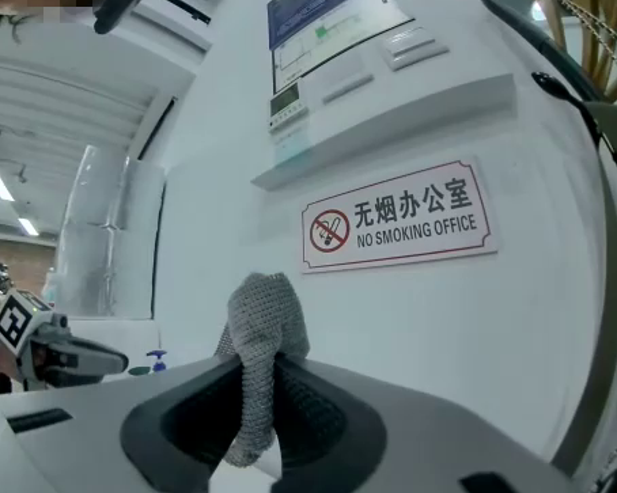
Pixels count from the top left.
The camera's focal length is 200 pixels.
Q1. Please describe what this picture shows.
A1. The picture shows a wide-angle view of a black gripper holding a grey textured cloth in front of a white wall bearing a bilingual no-smoking sign, with wall-mounted panels above it and part of another robotic device at the left.

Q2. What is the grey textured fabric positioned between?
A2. The black gripper jaws

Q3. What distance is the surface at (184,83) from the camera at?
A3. 93.3 cm.

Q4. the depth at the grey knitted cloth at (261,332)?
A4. 9.4 cm.

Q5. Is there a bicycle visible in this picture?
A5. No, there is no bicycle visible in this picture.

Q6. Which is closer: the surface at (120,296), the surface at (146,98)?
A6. The surface at (120,296).

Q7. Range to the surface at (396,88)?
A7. 23.0 cm.

